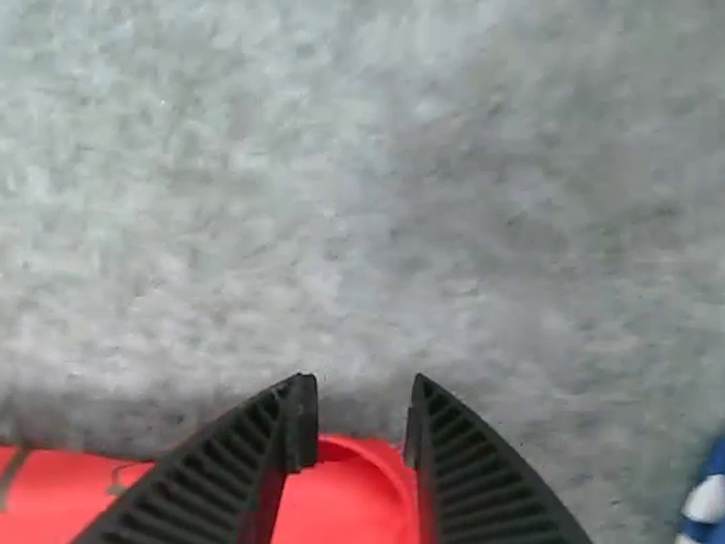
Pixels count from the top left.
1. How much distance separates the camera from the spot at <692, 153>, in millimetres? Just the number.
156
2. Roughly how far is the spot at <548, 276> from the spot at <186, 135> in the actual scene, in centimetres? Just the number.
9.9
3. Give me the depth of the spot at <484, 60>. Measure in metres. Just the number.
0.151
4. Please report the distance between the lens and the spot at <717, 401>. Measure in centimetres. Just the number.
16.9
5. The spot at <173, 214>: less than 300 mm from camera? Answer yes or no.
yes
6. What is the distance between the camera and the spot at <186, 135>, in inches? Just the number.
6.0
